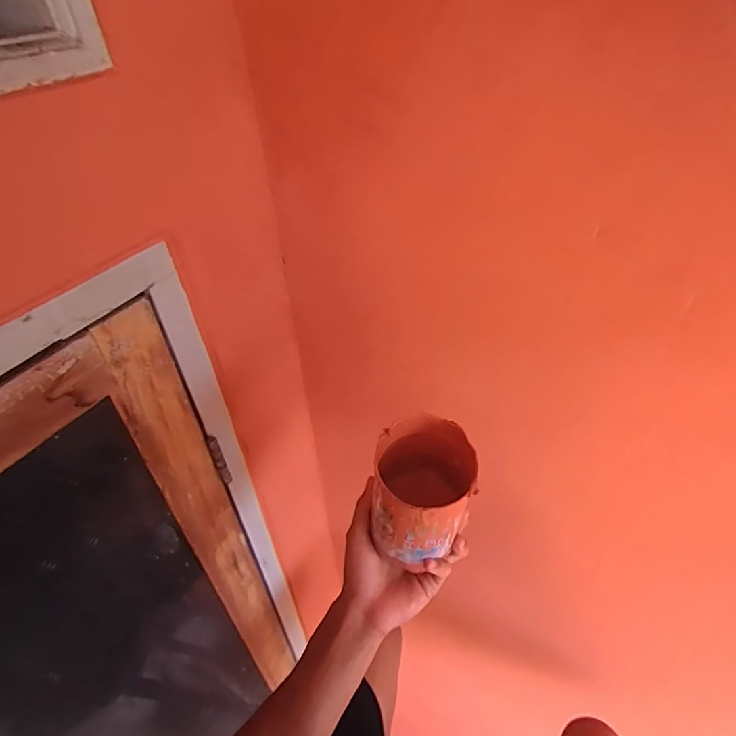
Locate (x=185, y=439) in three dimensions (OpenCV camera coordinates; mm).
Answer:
(-199, 78, 524)

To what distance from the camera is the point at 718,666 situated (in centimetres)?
85.6

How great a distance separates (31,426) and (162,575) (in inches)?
11.78

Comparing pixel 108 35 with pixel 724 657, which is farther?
pixel 724 657

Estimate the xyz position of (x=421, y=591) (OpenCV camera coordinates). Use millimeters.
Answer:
(50, 212, 455)

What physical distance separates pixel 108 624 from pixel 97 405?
285mm

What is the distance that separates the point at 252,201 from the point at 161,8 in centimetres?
17.5

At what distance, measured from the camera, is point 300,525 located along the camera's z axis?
0.857 metres

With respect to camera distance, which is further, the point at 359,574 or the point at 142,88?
the point at 359,574

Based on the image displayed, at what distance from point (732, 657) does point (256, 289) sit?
101.6 cm

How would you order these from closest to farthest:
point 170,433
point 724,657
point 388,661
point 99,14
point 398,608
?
point 99,14 → point 398,608 → point 170,433 → point 388,661 → point 724,657

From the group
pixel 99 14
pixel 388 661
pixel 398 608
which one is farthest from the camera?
pixel 388 661

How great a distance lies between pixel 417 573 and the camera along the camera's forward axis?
463 millimetres

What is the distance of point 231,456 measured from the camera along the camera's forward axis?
604mm

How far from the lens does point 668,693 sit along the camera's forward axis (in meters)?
0.911

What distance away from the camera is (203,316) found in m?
0.509

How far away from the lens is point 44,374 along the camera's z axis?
0.370 m

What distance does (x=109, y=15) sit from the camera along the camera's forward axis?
33.3 centimetres

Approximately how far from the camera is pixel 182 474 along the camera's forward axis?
0.541m

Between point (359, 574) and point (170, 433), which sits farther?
point (170, 433)

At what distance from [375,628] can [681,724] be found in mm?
826

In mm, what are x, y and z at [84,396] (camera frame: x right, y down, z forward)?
(-240, 24, 406)

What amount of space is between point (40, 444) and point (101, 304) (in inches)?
4.95
